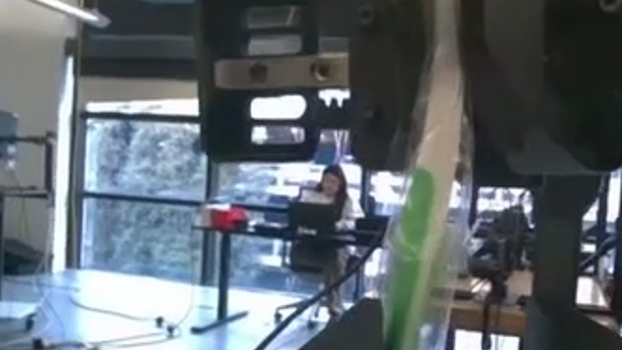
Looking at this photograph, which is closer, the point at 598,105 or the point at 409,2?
the point at 409,2

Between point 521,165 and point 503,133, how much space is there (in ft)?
0.067

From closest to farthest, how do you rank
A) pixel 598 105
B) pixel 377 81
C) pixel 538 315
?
1. pixel 538 315
2. pixel 598 105
3. pixel 377 81

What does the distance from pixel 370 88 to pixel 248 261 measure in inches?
185.82

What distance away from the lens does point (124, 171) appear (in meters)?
5.369

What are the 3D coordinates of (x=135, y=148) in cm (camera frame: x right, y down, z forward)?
(-143.1, -20.9, 535.4)

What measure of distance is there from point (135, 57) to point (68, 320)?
2.241m

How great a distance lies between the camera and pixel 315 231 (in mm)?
3952

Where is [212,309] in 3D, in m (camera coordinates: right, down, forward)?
(-0.721, 1.015, 4.648)

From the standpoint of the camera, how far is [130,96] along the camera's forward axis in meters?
5.395

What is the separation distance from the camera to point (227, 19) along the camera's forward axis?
0.675 feet

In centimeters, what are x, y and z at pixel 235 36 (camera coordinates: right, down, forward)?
(-2.4, -4.5, 20.6)

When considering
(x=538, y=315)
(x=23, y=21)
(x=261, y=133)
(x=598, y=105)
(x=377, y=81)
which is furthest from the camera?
(x=23, y=21)

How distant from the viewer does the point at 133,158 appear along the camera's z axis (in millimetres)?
5350

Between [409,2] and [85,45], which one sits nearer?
[409,2]

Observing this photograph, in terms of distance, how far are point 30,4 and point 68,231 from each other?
1.859 metres

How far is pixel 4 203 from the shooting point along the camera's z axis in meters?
4.017

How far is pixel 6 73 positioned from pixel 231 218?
2.305m

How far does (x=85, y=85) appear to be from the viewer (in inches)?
217.59

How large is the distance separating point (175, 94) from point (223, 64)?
5224 millimetres

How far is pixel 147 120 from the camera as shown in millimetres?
5340

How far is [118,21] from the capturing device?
5.483m

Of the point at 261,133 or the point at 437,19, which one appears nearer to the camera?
the point at 437,19
